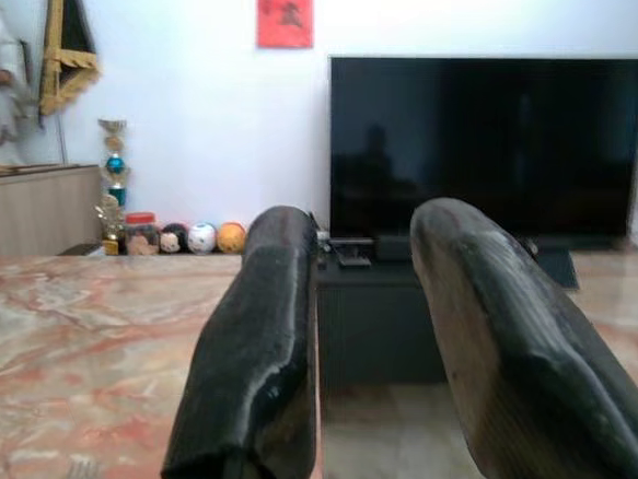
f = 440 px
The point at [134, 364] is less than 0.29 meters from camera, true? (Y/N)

N

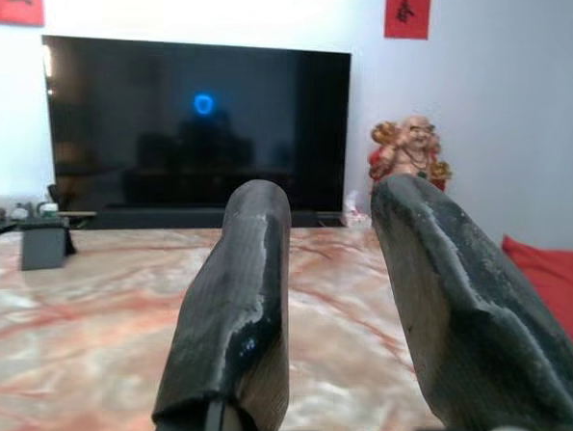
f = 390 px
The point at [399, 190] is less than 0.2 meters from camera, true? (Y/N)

Y

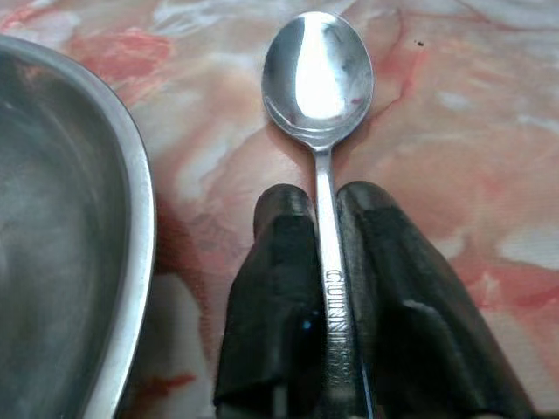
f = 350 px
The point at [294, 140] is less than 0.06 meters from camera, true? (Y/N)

N

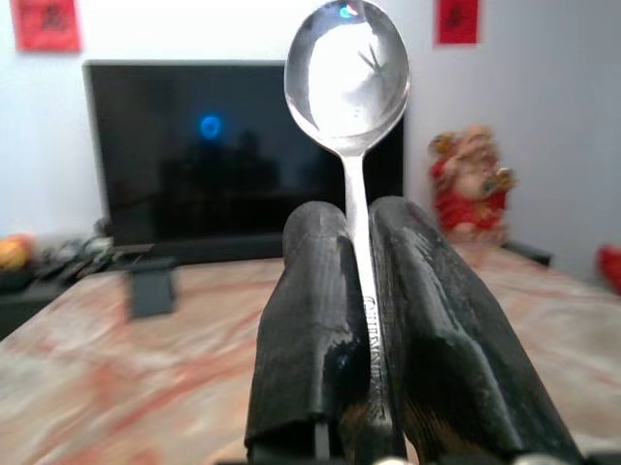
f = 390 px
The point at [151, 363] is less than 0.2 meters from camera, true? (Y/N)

N

